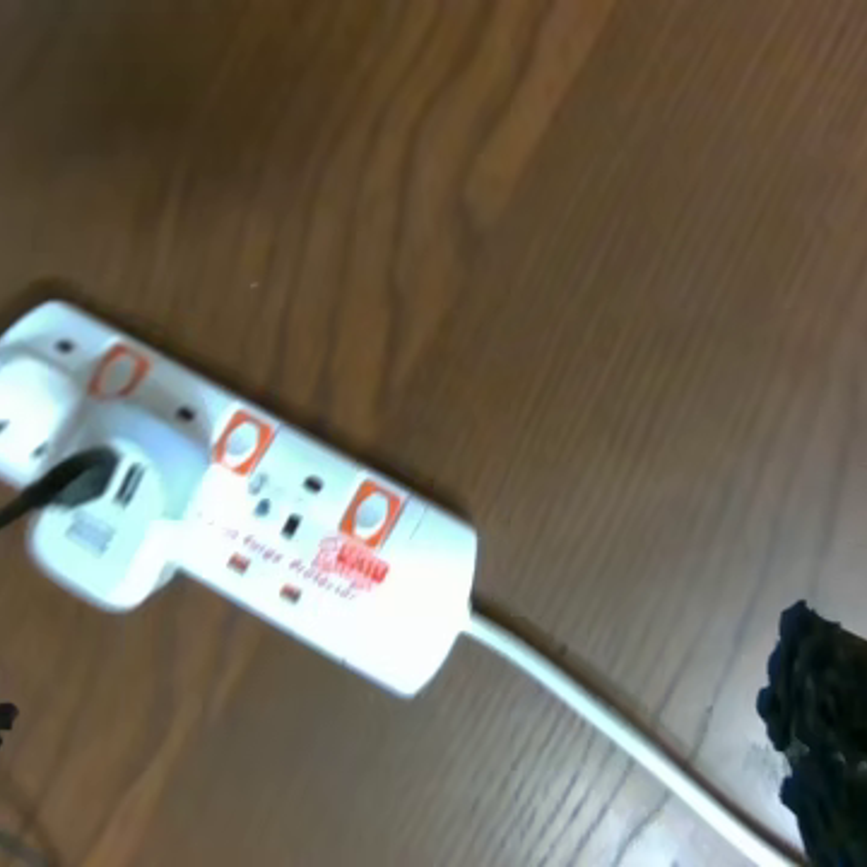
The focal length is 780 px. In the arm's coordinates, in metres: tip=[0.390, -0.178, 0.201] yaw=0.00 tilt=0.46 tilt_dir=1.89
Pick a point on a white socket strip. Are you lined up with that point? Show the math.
White socket strip: at (242, 506)
Going straight down, the gripper lands at: (433, 532)
Error right in the picture ≈ -0.070 m
Error up in the picture ≈ 0.008 m
Picture right, in the arm's axes = (cos(yaw), sin(yaw)) = (cos(0.00), sin(0.00)) = (1.000, 0.000)
Picture up, in the arm's axes = (-sin(yaw), cos(yaw)) = (0.000, 1.000)
Move = error right · picture right + error up · picture up = -0.070 · (1.000, 0.000) + 0.008 · (0.000, 1.000) = (-0.070, 0.008) m
Target = tip + move = (0.390, -0.178) + (-0.070, 0.008) = (0.320, -0.170) m
Length of the move = √((-0.070)² + 0.008²) = 0.070 m
Lined up (within 0.02 m)? 0.070 ≥ 0.02, so no
